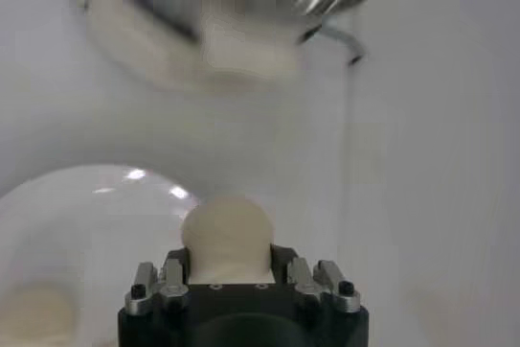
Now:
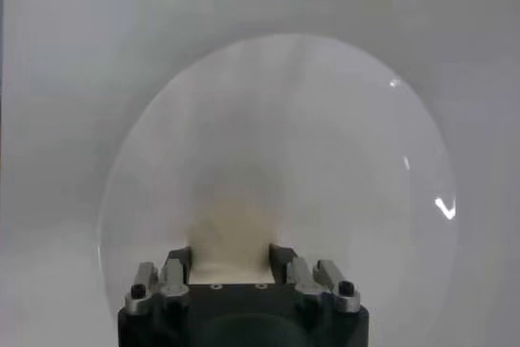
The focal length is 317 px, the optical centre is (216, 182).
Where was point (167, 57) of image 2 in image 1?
[6, 175]
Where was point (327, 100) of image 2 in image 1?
[134, 204]
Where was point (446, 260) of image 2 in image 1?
hidden
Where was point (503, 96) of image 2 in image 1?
[278, 195]
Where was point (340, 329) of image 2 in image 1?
on the gripper
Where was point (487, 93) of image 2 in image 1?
[266, 193]
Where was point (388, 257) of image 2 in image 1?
hidden
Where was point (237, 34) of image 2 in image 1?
[66, 157]
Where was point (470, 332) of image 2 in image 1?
out of view
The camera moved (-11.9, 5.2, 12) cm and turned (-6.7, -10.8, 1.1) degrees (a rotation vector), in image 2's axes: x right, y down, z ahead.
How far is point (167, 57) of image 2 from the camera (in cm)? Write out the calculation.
Same point in image 1: (6, 175)
Lens distortion: small
With the camera's turn undone = (6, 175) rotated by (6.7, 10.8, -1.1) degrees = (82, 143)
Parallax in y = 143 - 57 = 86 px
Pixels from centre = 143 - 182 = -39 px
Depth = (focal length × move down - pixels from centre × move ahead) / parallax = (317 × 5.2 - (-39) × 12) / 86 = (1648.4 - (-468)) / 86 = 2116.4 / 86 = 24.6 cm
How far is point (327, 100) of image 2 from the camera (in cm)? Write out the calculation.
Same point in image 1: (134, 204)
Lens distortion: small
With the camera's turn undone = (134, 204) rotated by (6.7, 10.8, -1.1) degrees = (196, 168)
Parallax in x = 196 - 327 = -131 px
Pixels from centre = 196 - 216 = -20 px
Depth = (focal length × move right - pixels from centre × move ahead) / parallax = (317 × (-11.9) - (-20) × 12) / (-131) = (-3772.3 - (-240)) / (-131) = -3532.3 / (-131) = 27.0 cm
